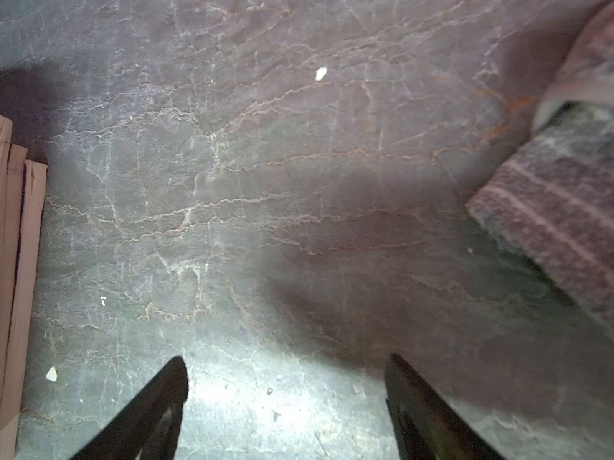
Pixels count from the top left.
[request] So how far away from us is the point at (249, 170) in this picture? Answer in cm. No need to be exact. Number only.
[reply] 15
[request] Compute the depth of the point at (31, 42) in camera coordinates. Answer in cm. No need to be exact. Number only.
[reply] 18
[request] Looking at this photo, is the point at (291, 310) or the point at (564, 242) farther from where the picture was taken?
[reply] point at (291, 310)
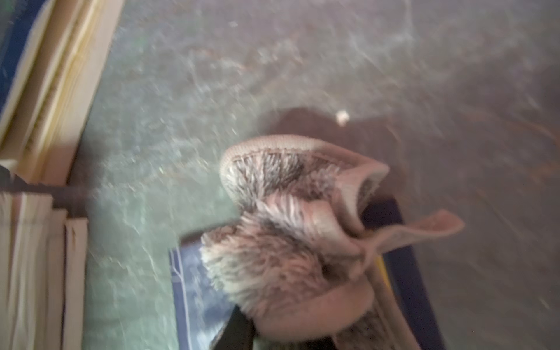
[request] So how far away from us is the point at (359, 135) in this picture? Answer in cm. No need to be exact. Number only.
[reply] 11
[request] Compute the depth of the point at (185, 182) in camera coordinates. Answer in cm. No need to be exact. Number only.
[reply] 13
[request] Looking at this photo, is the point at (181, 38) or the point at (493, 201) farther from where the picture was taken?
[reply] point at (181, 38)
